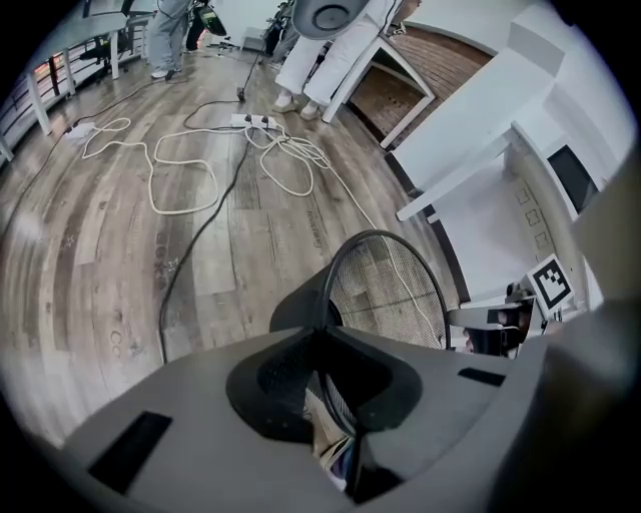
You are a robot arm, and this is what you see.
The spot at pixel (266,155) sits 54 cm from the camera.
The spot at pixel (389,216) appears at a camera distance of 78 cm.
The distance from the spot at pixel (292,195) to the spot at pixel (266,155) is 23 cm.
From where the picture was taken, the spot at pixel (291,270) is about 41 cm away.
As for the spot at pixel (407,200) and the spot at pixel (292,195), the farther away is the spot at pixel (407,200).
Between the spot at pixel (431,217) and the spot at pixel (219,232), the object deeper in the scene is the spot at pixel (431,217).
